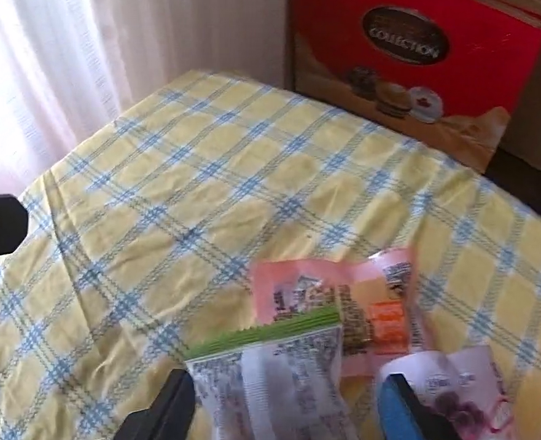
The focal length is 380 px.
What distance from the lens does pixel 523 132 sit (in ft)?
1.538

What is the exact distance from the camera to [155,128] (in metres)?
0.259

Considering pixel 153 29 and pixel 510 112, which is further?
pixel 510 112

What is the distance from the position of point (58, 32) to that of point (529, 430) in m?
0.416

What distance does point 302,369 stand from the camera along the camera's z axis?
12.3 centimetres

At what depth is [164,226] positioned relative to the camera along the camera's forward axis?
0.197 m

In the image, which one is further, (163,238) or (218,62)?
(218,62)

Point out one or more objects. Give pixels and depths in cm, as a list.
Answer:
- purple-and-white packet [470, 380]: 11.1 cm
- pink foil packet [334, 295]: 15.9 cm

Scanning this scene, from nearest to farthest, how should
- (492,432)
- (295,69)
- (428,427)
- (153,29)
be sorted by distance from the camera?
(428,427) < (492,432) < (153,29) < (295,69)

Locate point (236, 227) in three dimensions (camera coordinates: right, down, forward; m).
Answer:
(-0.018, 0.003, 0.194)

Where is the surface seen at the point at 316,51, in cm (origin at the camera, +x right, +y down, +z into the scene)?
(6.3, -24.8, 51.1)

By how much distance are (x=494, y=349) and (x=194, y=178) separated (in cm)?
18.7

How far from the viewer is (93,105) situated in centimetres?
32.7

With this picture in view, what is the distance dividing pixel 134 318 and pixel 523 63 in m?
0.454

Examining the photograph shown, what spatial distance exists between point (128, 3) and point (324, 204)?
21.9 centimetres

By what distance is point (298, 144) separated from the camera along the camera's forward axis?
0.235 metres

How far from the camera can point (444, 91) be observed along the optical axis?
0.434 metres

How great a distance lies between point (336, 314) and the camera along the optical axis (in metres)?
0.147
